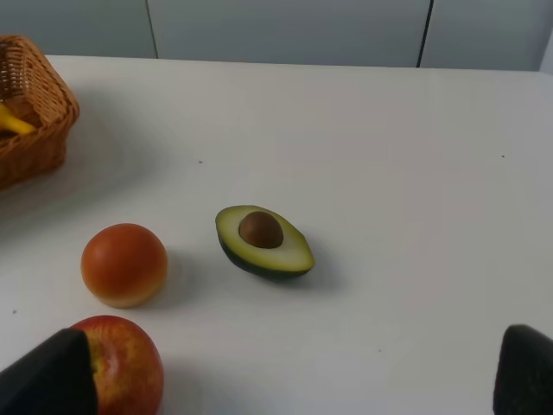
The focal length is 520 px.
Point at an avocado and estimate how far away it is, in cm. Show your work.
Location: (260, 241)
Edge pixels: (216, 219), (312, 267)
Apparent size = sqrt((312 - 216)^2 + (267 - 219)^2) = 107 px
True size ≈ 8.9 cm
Distance from the camera = focal length * true size / apparent size = 520 * 8.9 / 107 = 43.3 cm
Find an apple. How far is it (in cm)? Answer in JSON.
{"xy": [125, 360], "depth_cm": 32.2}
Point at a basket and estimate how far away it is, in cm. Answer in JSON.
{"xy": [33, 91], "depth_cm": 59.1}
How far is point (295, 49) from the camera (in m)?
0.773
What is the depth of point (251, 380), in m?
0.398
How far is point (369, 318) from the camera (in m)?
0.435
